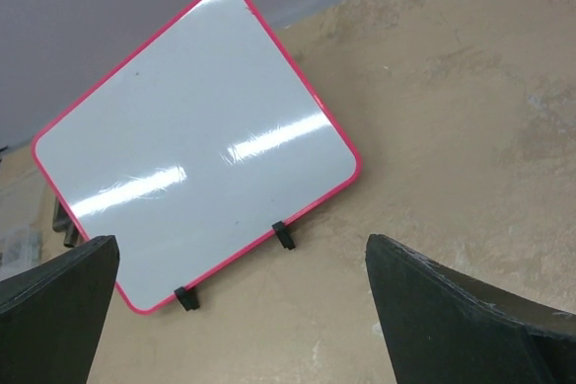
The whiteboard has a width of 345 mm.
